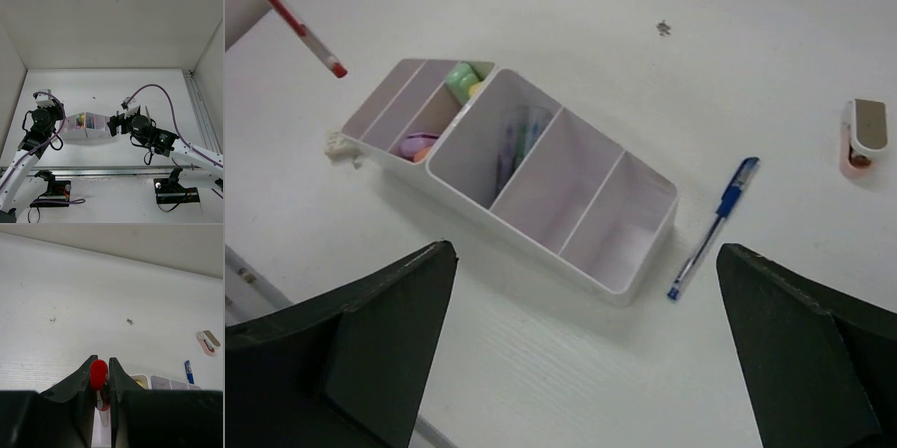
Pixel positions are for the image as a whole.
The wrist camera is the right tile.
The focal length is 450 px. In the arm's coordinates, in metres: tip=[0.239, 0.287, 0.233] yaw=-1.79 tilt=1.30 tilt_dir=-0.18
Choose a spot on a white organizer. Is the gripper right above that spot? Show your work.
White organizer: pixel (522, 238)
Spot straight below the gripper: (627, 338)
Error right in the picture ≈ -0.062 m
Error up in the picture ≈ 0.055 m
Picture right, in the arm's axes = (cos(yaw), sin(yaw)) = (cos(-1.79), sin(-1.79)) = (-0.217, -0.976)
Picture up, in the arm's axes = (-sin(yaw), cos(yaw)) = (0.976, -0.217)
Move = error right × picture right + error up × picture up = -0.062 × (-0.217, -0.976) + 0.055 × (0.976, -0.217) = (0.067, 0.049) m
Goal = tip + move = (0.239, 0.287) + (0.067, 0.049) = (0.306, 0.336) m
Distance to move = √(0.067² + 0.049²) = 0.083 m
Lined up (within 0.02 m)? 0.083 ≥ 0.02, so no
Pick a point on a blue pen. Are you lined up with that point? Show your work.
Blue pen: pixel (714, 226)
Spot straight below the gripper: (627, 338)
Error right in the picture ≈ 0.078 m
Error up in the picture ≈ 0.089 m
Picture right, in the arm's axes = (cos(yaw), sin(yaw)) = (cos(-1.79), sin(-1.79)) = (-0.217, -0.976)
Picture up, in the arm's axes = (-sin(yaw), cos(yaw)) = (0.976, -0.217)
Move = error right × picture right + error up × picture up = 0.078 × (-0.217, -0.976) + 0.089 × (0.976, -0.217) = (0.070, -0.095) m
Goal = tip + move = (0.239, 0.287) + (0.070, -0.095) = (0.309, 0.192) m
Distance to move = √(0.070² + (-0.095)²) = 0.118 m
Lined up (within 0.02 m)? 0.118 ≥ 0.02, so no
